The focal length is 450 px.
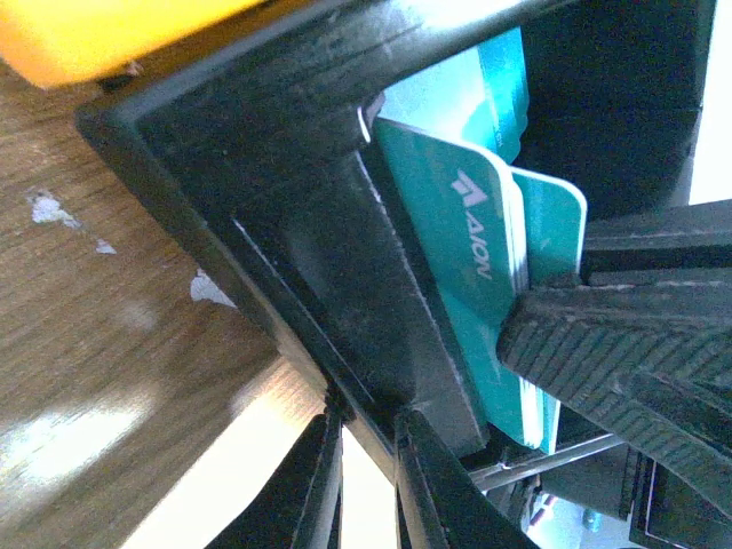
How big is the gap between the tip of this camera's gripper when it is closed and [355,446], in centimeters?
5.2

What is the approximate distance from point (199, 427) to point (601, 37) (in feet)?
0.634

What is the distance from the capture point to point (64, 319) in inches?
2.74

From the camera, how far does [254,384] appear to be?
0.343 feet

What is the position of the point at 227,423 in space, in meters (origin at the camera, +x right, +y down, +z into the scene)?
(-0.030, 0.032, 0.099)

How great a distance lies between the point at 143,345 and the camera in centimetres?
8.1

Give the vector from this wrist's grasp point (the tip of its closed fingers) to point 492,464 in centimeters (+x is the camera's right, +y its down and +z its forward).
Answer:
(3.1, 1.2, 1.7)

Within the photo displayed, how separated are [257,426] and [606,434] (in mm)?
88

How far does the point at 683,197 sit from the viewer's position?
0.533 ft

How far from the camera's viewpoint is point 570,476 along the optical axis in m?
0.295

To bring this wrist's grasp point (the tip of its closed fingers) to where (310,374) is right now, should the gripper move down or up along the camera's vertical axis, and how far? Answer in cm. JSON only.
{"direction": "up", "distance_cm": 1.8}

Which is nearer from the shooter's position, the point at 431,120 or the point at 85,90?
the point at 85,90

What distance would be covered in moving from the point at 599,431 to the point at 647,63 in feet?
0.469

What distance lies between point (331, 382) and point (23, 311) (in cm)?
4.8

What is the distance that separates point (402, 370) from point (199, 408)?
4.4 centimetres

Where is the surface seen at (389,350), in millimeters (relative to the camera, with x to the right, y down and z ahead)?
(4, 12, 75)

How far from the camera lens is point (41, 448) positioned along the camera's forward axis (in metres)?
0.069

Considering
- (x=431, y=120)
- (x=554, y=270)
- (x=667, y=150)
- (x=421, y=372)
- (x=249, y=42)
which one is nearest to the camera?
(x=249, y=42)

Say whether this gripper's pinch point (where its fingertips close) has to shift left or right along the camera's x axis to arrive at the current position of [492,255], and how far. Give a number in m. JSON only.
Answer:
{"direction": "right", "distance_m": 0.017}

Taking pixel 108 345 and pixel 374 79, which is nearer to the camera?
pixel 374 79

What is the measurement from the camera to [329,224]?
0.055 metres

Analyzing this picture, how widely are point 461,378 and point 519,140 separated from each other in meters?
0.139

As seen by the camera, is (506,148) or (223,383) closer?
(223,383)

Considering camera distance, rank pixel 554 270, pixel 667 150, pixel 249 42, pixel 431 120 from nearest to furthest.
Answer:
pixel 249 42
pixel 554 270
pixel 431 120
pixel 667 150

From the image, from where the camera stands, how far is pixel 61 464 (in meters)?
0.072

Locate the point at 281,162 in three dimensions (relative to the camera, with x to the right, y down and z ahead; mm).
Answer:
(-9, -12, 48)

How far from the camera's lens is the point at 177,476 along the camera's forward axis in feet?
0.295
